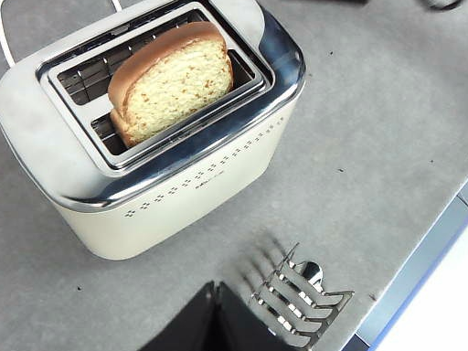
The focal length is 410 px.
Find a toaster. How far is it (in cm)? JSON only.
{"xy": [123, 199], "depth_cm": 31.1}
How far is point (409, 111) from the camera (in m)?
0.579
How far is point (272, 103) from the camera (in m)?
0.346
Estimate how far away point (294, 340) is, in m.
0.459
